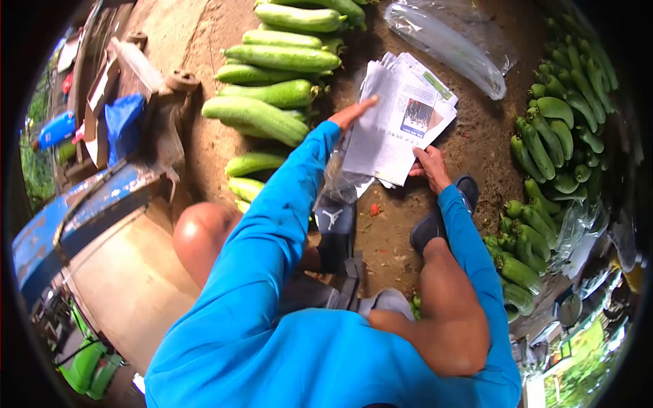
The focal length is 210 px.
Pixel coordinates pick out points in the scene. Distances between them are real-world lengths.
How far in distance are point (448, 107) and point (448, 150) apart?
11.8 centimetres

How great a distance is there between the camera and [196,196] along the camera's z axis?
72.9cm

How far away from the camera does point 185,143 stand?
633 millimetres

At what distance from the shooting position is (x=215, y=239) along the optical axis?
0.887 feet

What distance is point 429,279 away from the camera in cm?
30.9

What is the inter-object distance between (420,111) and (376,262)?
493 mm

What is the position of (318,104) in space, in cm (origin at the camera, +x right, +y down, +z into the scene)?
(-3.2, -27.7, 47.9)

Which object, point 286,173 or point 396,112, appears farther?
point 396,112

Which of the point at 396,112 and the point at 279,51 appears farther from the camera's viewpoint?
the point at 396,112

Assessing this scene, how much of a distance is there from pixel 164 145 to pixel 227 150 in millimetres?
223

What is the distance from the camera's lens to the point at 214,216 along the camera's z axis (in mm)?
275

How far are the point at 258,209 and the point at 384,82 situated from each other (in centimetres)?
40.6

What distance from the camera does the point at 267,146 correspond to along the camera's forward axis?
62.6cm

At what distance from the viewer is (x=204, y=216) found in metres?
0.263

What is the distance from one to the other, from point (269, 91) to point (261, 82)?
0.055 metres

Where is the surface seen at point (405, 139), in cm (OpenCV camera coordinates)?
(19.0, -19.0, 48.9)

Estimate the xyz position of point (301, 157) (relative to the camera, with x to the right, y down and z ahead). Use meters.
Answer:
(-0.050, -0.095, 0.344)

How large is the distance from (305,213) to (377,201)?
31.3cm

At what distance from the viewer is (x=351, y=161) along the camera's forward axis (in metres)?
0.480

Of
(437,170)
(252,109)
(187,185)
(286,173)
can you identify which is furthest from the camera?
(187,185)

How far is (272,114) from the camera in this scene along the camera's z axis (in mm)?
385

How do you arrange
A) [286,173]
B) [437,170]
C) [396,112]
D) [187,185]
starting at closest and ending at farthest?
[286,173] < [437,170] < [396,112] < [187,185]

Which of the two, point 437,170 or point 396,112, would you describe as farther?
point 396,112
